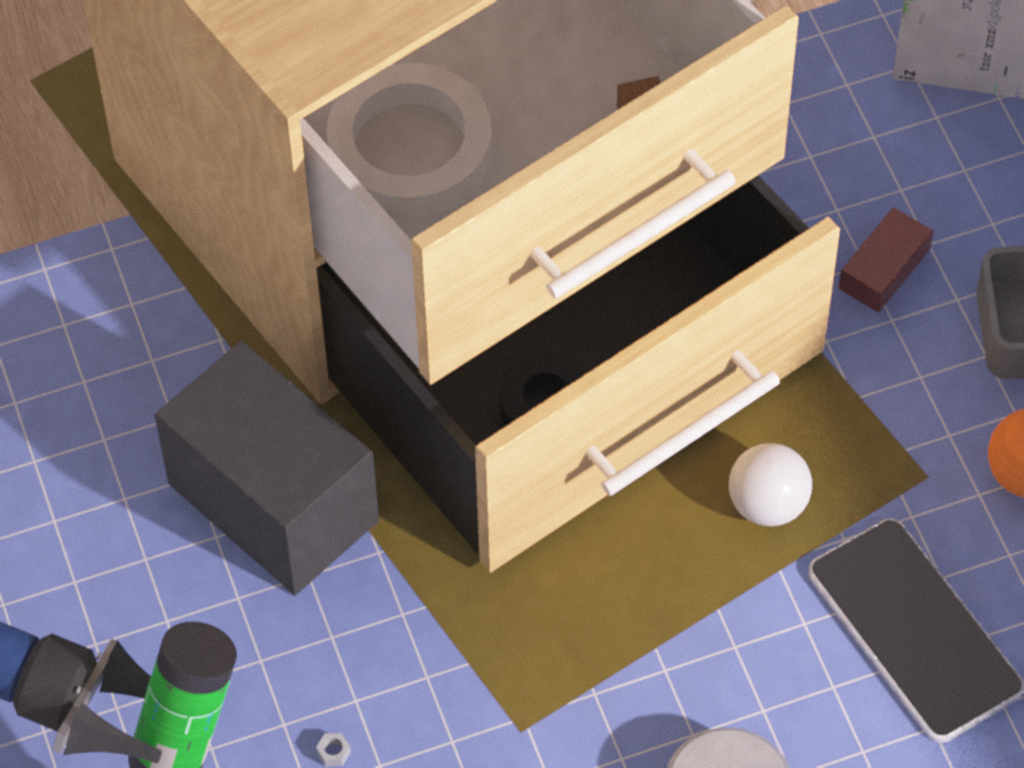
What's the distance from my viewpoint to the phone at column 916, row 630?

2.28 m

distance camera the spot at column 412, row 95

2.29 m

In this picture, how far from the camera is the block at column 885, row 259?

2.41 m

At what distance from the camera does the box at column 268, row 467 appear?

2.24 m

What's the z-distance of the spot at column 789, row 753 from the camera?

2.24 m

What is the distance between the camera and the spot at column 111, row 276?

2.44 m

